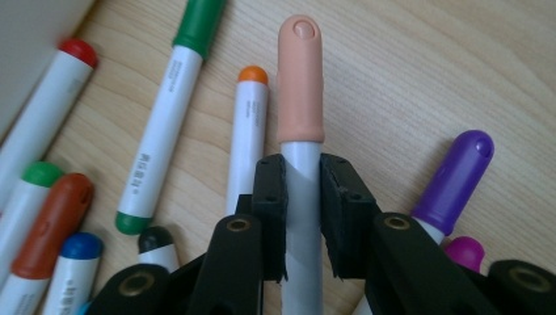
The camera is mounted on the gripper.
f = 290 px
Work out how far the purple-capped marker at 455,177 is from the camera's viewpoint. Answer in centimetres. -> About 11.5 centimetres from the camera.
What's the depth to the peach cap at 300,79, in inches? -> Depth: 3.7 inches.
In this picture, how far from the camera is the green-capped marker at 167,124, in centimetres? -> Looks like 13.0 centimetres.
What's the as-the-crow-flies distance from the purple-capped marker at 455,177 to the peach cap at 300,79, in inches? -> About 3.0 inches apart.
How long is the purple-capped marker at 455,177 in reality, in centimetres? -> About 4.5 centimetres.
